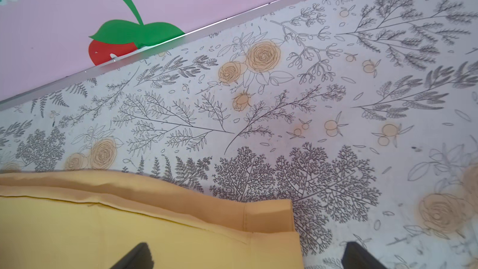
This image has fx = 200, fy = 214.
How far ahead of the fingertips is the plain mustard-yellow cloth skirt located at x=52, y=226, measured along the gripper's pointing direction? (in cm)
8.9
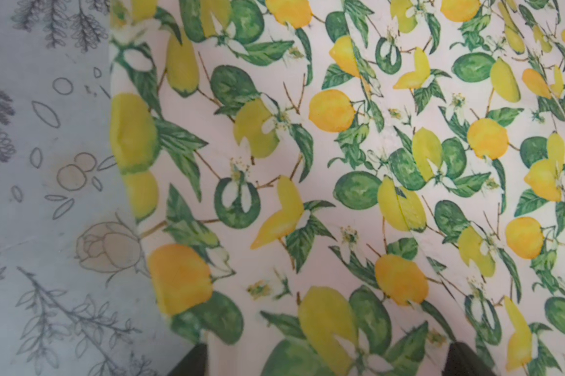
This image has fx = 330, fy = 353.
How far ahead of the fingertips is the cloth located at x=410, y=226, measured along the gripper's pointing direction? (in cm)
6.4
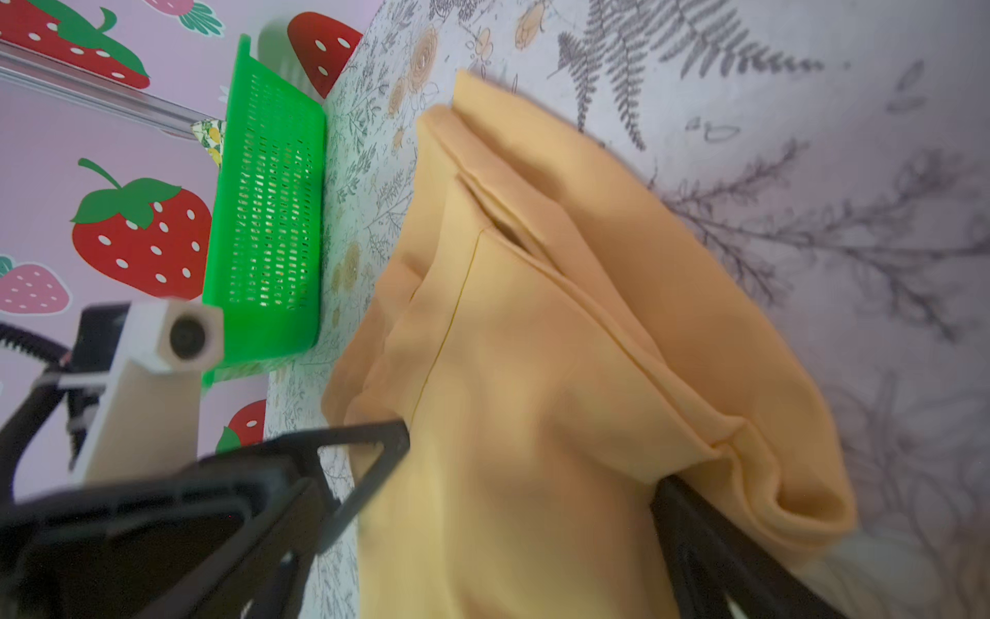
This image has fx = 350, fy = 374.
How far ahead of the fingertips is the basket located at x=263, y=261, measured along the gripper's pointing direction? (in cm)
26.4
